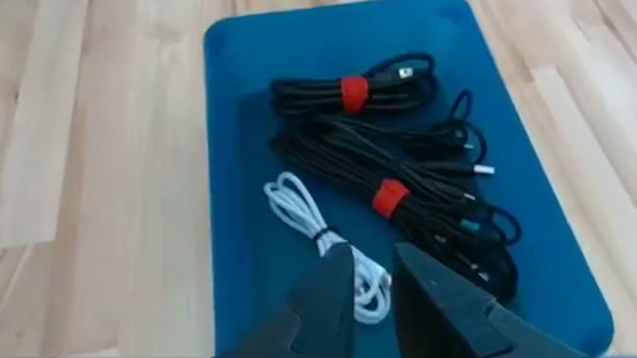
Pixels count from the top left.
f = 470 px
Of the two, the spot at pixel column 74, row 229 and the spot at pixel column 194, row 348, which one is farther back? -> The spot at pixel column 74, row 229
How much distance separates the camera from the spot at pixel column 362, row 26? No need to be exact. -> ~34 cm
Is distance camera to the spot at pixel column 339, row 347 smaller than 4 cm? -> No
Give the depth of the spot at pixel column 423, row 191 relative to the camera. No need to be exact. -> ~30 cm
